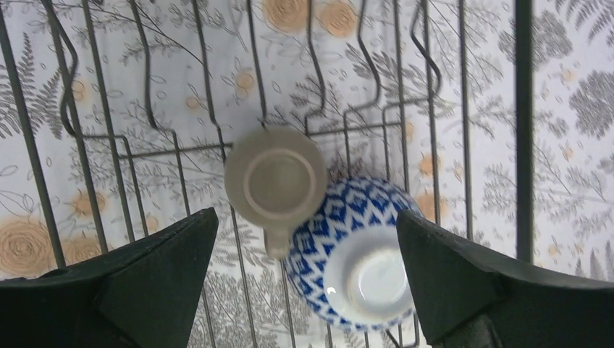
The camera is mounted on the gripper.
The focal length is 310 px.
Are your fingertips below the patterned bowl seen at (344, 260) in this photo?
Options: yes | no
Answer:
no
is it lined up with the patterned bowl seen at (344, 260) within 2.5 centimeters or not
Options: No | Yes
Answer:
No
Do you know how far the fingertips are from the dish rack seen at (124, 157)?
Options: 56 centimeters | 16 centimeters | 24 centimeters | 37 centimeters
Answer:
16 centimeters
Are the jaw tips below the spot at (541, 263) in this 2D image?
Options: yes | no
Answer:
no
